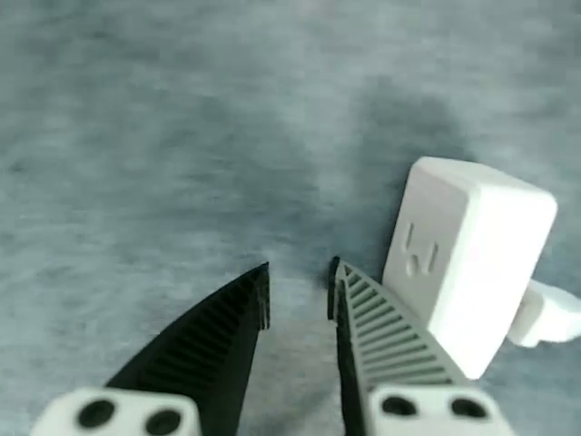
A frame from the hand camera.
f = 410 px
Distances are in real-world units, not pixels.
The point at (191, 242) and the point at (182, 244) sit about 0.003 m from each other.
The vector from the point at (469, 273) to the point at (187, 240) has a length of 0.083 m.
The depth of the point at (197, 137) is 0.120 m.
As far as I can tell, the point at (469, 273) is 0.102 m from the camera.
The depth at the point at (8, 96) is 0.114 m.
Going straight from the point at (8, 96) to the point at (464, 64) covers 0.127 m.
